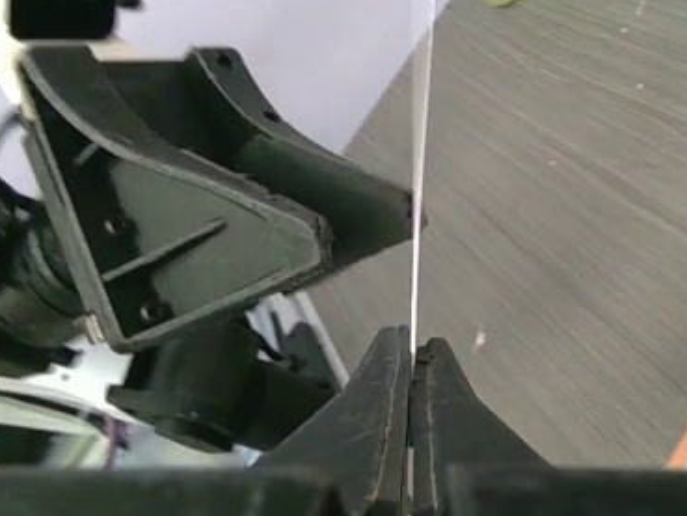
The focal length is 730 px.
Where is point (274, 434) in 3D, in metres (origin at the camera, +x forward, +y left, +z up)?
(0.510, 0.046, -0.122)

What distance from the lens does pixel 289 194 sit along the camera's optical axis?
25.0 cm

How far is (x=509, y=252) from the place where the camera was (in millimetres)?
470

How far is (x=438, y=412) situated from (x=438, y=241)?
443 millimetres

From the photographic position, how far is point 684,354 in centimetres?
33.8

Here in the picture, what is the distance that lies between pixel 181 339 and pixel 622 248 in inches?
10.75

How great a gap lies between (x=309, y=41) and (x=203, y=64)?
45.9cm

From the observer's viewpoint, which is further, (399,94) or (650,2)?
(399,94)

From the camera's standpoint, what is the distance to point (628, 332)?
1.212ft

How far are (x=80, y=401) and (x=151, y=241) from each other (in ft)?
0.945

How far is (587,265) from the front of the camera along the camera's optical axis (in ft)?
1.351

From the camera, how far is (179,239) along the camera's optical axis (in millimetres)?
226

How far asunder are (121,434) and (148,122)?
0.618 metres

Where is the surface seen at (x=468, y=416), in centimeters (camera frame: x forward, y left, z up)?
(9.7, -1.7, -2.1)

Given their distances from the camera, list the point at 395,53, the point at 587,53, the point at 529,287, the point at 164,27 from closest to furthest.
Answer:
1. the point at 529,287
2. the point at 587,53
3. the point at 164,27
4. the point at 395,53

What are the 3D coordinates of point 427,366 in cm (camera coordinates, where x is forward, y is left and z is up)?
(12.1, -1.4, -1.8)

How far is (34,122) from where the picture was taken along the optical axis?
23.8 cm

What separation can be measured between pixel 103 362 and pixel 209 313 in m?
0.274

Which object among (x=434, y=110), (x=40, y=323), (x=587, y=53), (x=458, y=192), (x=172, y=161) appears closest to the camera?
(x=172, y=161)

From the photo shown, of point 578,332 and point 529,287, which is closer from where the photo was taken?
point 578,332

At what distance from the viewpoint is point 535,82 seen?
52.1 cm

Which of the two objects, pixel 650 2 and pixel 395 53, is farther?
pixel 395 53

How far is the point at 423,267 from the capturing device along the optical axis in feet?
1.759
